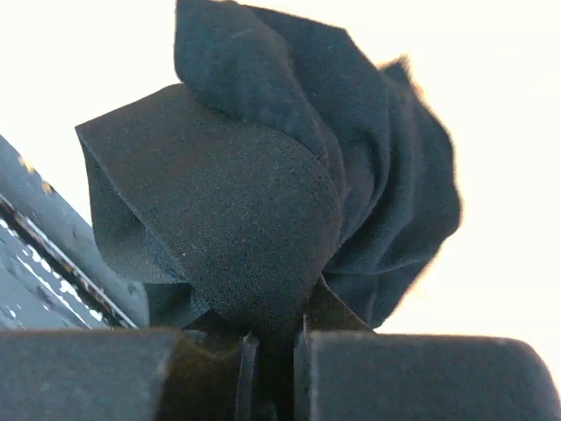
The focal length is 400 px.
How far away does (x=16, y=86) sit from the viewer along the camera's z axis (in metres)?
0.228

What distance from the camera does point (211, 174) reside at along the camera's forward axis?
0.102 meters

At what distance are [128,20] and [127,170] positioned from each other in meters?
0.153

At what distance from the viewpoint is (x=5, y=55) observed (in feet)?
0.737

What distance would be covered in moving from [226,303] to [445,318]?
0.711 feet

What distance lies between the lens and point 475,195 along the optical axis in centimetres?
24.3

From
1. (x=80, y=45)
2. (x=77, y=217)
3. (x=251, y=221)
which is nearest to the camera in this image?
(x=251, y=221)

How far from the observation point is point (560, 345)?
0.861ft

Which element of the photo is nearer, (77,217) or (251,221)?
(251,221)

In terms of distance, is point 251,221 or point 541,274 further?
point 541,274

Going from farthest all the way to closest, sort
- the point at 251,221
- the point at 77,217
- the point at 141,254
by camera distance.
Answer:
the point at 77,217
the point at 141,254
the point at 251,221

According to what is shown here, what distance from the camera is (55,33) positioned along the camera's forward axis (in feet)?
0.732

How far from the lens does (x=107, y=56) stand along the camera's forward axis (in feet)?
0.739

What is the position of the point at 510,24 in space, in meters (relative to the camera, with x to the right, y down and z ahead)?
(0.137, -0.111, 0.225)

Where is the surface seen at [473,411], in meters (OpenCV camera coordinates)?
(0.014, 0.015, 0.029)

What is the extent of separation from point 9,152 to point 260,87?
0.194 meters

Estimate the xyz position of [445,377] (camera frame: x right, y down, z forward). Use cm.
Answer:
(1.3, 1.3, 3.0)

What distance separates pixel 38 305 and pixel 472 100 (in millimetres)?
292

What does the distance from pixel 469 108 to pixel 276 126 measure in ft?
0.568

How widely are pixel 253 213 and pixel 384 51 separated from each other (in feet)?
0.577

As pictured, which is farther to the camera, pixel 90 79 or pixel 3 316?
pixel 3 316

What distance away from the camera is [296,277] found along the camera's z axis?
9.3 cm

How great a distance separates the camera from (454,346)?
3.2 centimetres
